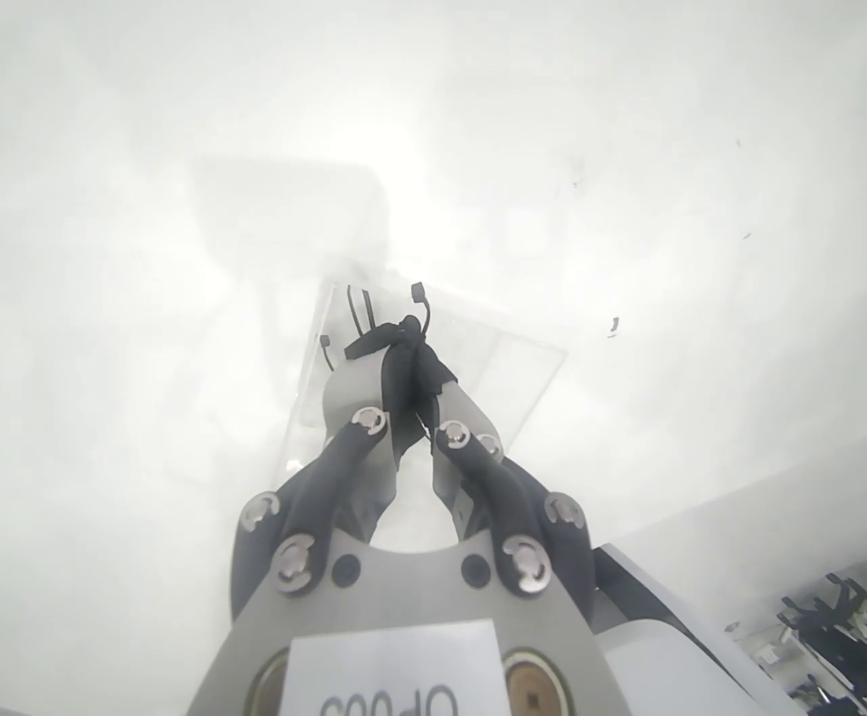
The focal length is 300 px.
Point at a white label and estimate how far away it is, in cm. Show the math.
Location: (437, 670)
Edges: (288, 667), (502, 667)
Apparent span = 502 - 288 = 214 px
Real span ≈ 3.4 cm
Distance = focal length × real span / apparent span = 300 × 3.4 / 214 = 4.8 cm
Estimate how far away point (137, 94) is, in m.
0.098
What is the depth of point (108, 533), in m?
0.168
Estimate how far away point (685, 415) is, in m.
0.207
